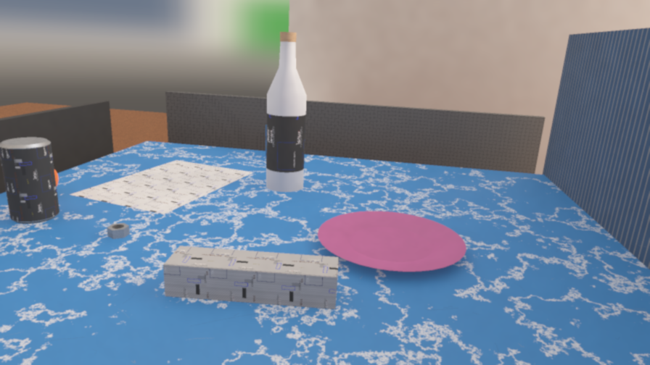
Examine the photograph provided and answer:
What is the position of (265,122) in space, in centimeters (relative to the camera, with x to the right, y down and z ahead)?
(-17.7, -18.0, 135.1)

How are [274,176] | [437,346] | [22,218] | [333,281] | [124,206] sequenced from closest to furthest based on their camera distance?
1. [437,346]
2. [333,281]
3. [22,218]
4. [124,206]
5. [274,176]

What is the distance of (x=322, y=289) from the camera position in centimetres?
50.1

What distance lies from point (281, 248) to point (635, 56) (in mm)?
645

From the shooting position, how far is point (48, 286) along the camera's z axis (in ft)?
1.725

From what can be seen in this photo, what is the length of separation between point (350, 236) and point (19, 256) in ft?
1.470

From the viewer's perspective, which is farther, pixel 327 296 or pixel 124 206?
pixel 124 206

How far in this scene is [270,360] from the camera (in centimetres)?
42.2

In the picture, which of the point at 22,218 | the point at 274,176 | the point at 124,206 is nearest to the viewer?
the point at 22,218

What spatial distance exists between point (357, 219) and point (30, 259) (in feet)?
1.513

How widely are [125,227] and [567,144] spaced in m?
0.893

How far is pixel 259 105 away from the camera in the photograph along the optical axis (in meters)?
1.340

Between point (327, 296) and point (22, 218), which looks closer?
point (327, 296)

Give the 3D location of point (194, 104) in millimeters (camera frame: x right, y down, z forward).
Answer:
(-394, -235, 1372)

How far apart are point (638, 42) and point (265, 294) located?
0.706m

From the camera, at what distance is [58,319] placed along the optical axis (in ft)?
1.529

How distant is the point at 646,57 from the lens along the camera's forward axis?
27.66 inches

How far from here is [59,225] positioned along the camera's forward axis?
2.271 feet

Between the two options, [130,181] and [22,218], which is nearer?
[22,218]

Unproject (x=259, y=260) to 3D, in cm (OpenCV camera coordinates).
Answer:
(-7.6, 9.0, 52.5)

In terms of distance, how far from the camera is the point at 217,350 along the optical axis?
43.2 centimetres

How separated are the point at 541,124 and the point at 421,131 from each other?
1.035ft

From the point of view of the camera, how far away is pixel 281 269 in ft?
1.663
